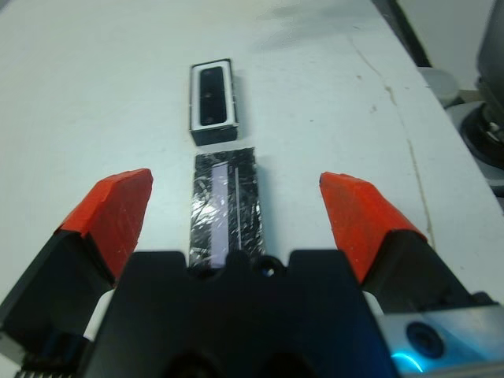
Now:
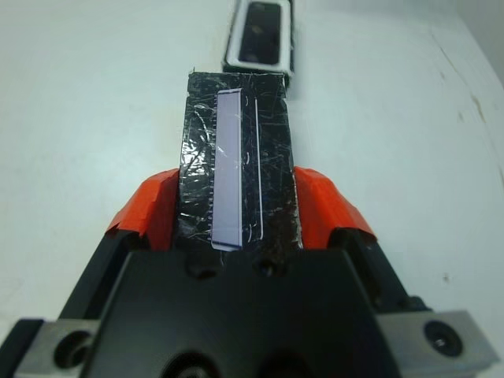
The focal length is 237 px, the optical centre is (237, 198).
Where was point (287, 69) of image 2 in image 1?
[233, 122]
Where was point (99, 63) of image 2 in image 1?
[110, 148]
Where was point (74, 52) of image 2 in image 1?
[91, 145]
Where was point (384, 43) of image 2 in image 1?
[309, 64]
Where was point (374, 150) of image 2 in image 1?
[309, 157]
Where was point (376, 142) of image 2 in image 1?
[309, 151]
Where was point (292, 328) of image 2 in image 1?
on the gripper
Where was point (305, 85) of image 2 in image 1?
[253, 121]
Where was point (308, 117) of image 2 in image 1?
[259, 146]
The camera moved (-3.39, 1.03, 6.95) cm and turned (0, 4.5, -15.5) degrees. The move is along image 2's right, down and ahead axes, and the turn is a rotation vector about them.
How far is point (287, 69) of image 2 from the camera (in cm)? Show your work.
Match in image 1: (233, 122)
Lens distortion: small
With the camera's turn undone = (233, 122) rotated by (0, -4.5, 15.5) degrees = (235, 121)
Shift in x = 235 - 287 = -52 px
Pixels from centre = 235 - 237 = -2 px
Depth = (focal length * move right - pixels from centre * move ahead) / shift = (237 * (-3.39) - (-2) * 6.95) / (-52) = (-803.43 - (-13.9)) / (-52) = -789.53 / (-52) = 15.2 cm
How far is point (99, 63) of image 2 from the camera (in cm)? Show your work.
Match in image 1: (110, 148)
Lens distortion: small
With the camera's turn undone = (110, 148) rotated by (0, -4.5, 15.5) degrees = (104, 110)
Shift in y = 110 - 63 = 47 px
Pixels from centre = 110 - 198 = -88 px
Depth = (focal length * move down - pixels from centre * move ahead) / shift = (237 * 1.03 - (-88) * 6.95) / 47 = (244.11 - (-611.6)) / 47 = 855.71 / 47 = 18.2 cm
